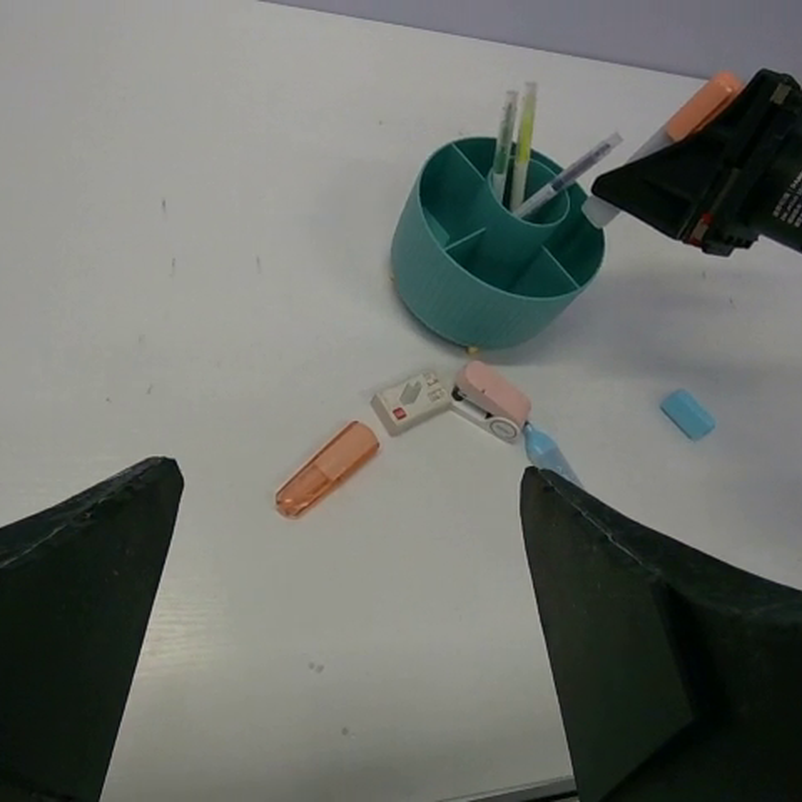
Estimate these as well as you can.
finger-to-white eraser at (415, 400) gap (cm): 33
